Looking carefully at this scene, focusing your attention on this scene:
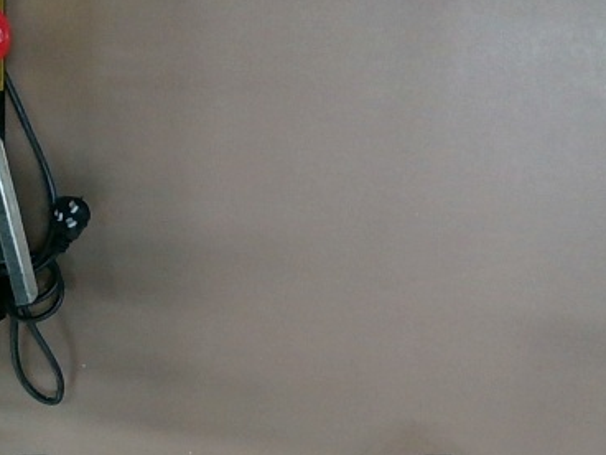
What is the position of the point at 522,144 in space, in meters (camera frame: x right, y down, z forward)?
(0.197, -0.074, 0.572)

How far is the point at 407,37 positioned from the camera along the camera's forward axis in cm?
56.0

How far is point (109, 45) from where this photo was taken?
1.886 ft

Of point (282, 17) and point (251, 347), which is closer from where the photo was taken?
point (282, 17)

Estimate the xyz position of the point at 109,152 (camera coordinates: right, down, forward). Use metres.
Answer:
(-0.180, -0.070, 0.596)

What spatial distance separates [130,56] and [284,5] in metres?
0.14

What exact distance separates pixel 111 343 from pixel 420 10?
1.417 ft

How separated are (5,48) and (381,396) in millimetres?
464

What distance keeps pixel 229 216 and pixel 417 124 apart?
0.19 metres

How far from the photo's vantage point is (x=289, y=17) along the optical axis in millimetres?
563

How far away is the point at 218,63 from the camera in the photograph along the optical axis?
1.880 ft

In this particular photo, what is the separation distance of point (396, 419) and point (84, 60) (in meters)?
0.45

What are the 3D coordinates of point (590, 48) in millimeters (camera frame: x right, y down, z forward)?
(249, -155, 553)

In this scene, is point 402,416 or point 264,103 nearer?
point 264,103

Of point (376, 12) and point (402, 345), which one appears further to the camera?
point (402, 345)

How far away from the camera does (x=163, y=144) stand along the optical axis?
23.26 inches

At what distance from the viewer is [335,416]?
638mm

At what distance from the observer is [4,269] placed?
0.56m

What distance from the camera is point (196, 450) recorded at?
25.83 inches

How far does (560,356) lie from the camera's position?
0.61m

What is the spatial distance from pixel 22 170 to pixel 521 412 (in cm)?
53.5
